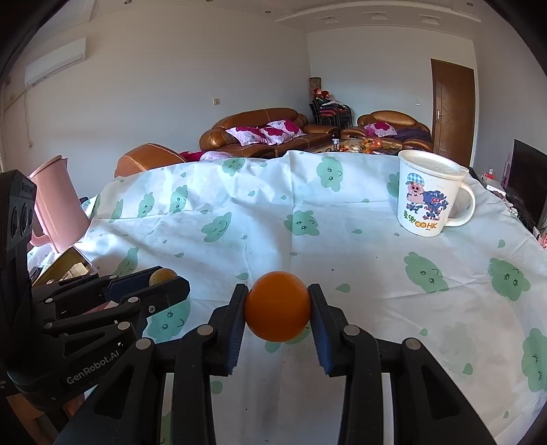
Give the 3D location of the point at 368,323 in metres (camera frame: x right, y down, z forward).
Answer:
(0.075, 0.071, 0.148)

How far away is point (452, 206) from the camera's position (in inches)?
8.40

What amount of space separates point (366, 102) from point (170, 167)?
164.90 inches

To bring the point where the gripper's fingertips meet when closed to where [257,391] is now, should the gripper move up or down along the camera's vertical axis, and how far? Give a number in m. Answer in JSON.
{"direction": "down", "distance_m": 0.069}

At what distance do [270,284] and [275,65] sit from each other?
4.070 m

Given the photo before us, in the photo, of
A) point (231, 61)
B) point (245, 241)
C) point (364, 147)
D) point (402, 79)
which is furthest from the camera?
point (402, 79)

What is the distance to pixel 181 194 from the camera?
0.366 meters

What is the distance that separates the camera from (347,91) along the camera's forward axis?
3291 mm

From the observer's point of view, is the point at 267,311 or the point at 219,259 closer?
the point at 267,311

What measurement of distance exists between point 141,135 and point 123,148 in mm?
257

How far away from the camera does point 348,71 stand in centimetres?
302.0

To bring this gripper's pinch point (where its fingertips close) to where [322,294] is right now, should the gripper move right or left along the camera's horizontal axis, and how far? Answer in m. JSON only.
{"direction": "right", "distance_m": 0.023}

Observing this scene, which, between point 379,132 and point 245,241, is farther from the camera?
point 379,132

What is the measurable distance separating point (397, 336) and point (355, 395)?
121 mm

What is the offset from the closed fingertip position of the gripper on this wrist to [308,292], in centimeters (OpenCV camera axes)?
(1.6, -0.7, -2.2)

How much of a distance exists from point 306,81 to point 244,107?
1851 millimetres

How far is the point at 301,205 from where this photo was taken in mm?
319

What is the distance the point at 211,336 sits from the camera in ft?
0.239

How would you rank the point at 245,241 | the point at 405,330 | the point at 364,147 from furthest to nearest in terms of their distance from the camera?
the point at 364,147 > the point at 245,241 > the point at 405,330

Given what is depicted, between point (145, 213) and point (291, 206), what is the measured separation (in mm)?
295

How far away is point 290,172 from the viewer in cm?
33.4

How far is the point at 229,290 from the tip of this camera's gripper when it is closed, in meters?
0.085

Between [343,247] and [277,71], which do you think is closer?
[343,247]

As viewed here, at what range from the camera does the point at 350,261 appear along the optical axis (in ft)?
0.688

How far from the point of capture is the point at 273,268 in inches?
8.05

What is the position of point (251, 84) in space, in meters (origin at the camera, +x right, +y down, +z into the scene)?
(-0.382, -2.381, 2.662)

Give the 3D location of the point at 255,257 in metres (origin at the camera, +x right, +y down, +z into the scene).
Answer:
(-0.022, 0.023, 0.228)
